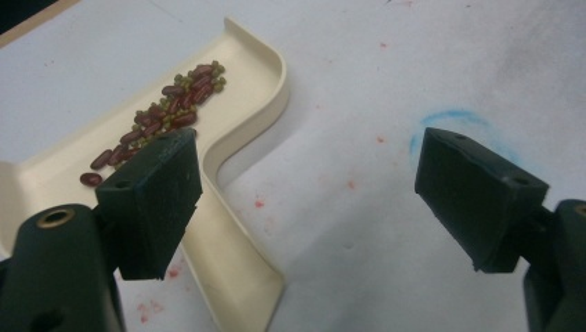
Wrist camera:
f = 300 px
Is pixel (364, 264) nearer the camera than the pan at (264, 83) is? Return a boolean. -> True
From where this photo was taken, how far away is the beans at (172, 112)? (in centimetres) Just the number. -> 18.7
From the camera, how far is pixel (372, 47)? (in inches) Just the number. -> 7.3
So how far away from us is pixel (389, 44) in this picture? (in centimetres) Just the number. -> 18.4
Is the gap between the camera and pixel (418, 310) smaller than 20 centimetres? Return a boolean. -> True
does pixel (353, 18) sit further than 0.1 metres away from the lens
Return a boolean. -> True
